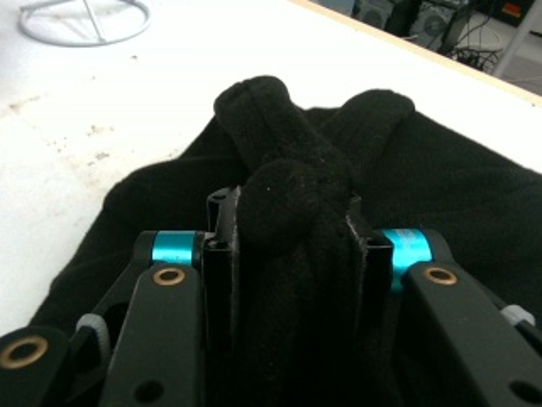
Question: I'd like the distance from the camera to the spot at pixel column 168, row 21. (in centimeters)
Answer: 40.0 centimeters

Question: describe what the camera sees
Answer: A two-fingered gripper is over a bunched-up black cloth on a white table, with some computer equipment and cables in the background.

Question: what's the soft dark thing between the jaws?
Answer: It's a piece of black fabric, possibly a garment.

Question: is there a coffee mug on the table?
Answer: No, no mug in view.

Question: What's the camera's distance to the point at column 425, row 195 (centimeters)?
Answer: 17.0 centimeters

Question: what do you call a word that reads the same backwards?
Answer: A palindrome.

